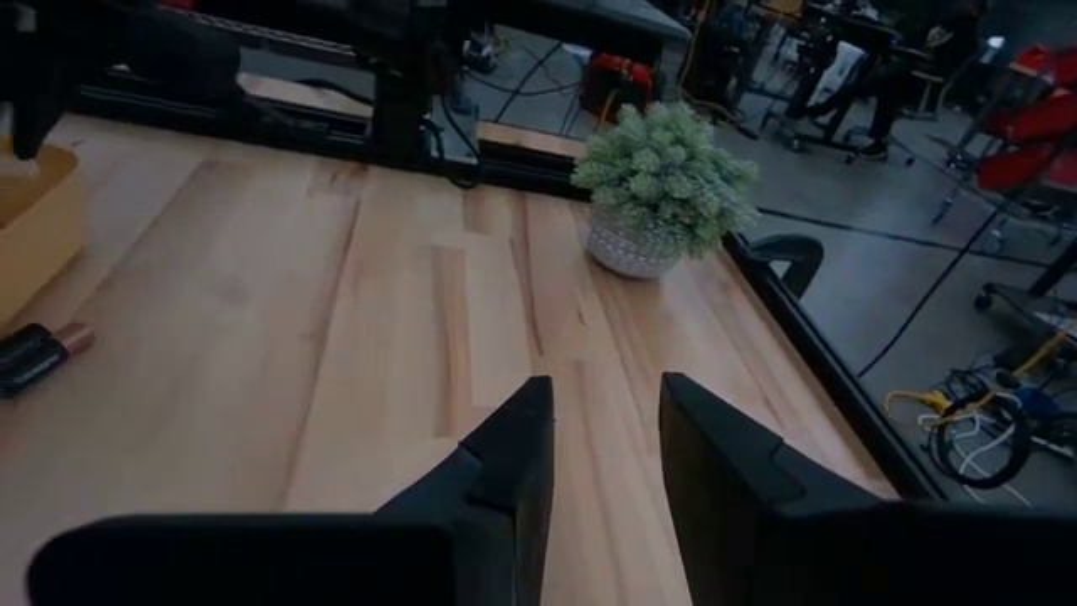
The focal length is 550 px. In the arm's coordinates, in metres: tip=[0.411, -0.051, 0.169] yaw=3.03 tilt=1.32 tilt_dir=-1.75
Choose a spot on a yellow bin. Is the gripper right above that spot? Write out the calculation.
Yellow bin: at (42, 221)
Where the gripper would land: below the picture
Gap right in the picture ≈ -0.263 m
Gap up in the picture ≈ 0.190 m
Picture right, in the arm's axes = (cos(yaw), sin(yaw)) = (cos(3.03), sin(3.03)) = (-0.994, 0.111)
Picture up, in the arm's axes = (-sin(yaw), cos(yaw)) = (-0.111, -0.994)
Move = gap right * picture right + gap up * picture up = -0.263 * (-0.994, 0.111) + 0.190 * (-0.111, -0.994) = (0.240, -0.218) m
Goal = tip + move = (0.411, -0.051) + (0.240, -0.218) = (0.651, -0.269) m
Length of the move = sqrt(0.240^2 + (-0.218)^2) = 0.324 m
Lined up (within 0.02 m)? 0.324 >= 0.02, so no
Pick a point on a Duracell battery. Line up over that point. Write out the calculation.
Duracell battery: at (69, 342)
Where the gripper would land: below the picture
Gap right in the picture ≈ -0.228 m
Gap up in the picture ≈ 0.143 m
Picture right, in the arm's axes = (cos(yaw), sin(yaw)) = (cos(3.03), sin(3.03)) = (-0.994, 0.111)
Picture up, in the arm's axes = (-sin(yaw), cos(yaw)) = (-0.111, -0.994)
Move = gap right * picture right + gap up * picture up = -0.228 * (-0.994, 0.111) + 0.143 * (-0.111, -0.994) = (0.211, -0.167) m
Goal = tip + move = (0.411, -0.051) + (0.211, -0.167) = (0.622, -0.218) m
Length of the move = sqrt(0.211^2 + (-0.167)^2) = 0.269 m
Lined up before the move (within 0.02 m)? 0.269 >= 0.02, so no
